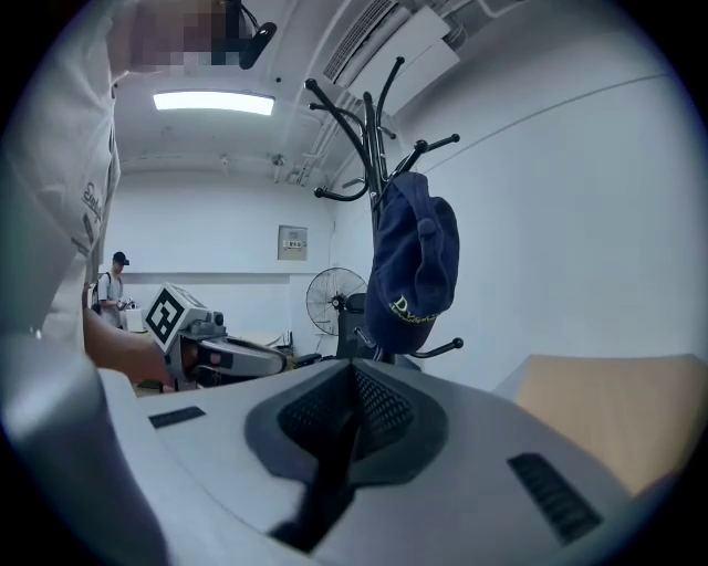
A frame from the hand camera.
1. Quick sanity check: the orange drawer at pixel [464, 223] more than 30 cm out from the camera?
I can't find the orange drawer in this picture.
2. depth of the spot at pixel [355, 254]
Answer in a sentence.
The depth is 223.8 cm.
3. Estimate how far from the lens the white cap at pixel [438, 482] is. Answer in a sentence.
I don't see the white cap anywhere in the frame.
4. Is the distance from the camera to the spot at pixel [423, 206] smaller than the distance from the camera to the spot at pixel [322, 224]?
Yes.
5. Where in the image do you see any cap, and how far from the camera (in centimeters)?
[414, 262], 19.7 cm
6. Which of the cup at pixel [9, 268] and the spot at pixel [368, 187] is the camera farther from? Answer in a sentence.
I don't see the cup anywhere in the frame.
